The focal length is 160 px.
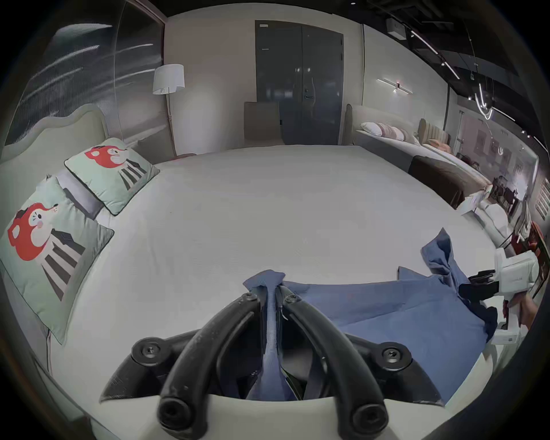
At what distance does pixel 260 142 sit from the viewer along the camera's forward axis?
1.500 metres

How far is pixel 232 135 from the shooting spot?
2180 mm

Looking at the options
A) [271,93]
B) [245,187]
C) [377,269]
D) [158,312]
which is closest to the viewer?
[158,312]

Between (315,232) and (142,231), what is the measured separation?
1.598ft

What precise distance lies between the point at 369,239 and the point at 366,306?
0.194 meters

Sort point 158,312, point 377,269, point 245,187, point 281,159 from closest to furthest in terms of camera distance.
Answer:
point 158,312 → point 377,269 → point 245,187 → point 281,159

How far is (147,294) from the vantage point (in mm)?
235

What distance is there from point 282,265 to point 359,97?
10.682 ft

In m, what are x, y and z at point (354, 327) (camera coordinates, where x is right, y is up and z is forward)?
(0.116, -0.158, 0.187)

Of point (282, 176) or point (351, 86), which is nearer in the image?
point (282, 176)

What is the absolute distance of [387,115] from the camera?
7.178ft

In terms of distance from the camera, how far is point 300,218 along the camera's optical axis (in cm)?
41.2

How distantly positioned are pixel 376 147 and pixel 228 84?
2.289 metres

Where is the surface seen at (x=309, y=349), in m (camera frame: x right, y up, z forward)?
(0.016, -0.062, 0.060)

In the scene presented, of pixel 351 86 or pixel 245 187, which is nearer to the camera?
pixel 245 187

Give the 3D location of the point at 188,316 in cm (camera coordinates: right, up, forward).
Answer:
(-14.6, -16.2, 21.5)

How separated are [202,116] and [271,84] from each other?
1132 mm

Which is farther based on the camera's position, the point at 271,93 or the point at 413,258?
the point at 271,93

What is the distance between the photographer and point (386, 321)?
182mm

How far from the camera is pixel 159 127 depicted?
61.68 inches

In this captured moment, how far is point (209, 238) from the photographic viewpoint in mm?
361

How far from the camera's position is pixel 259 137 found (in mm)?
1539

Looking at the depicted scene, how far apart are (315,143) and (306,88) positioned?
973 millimetres
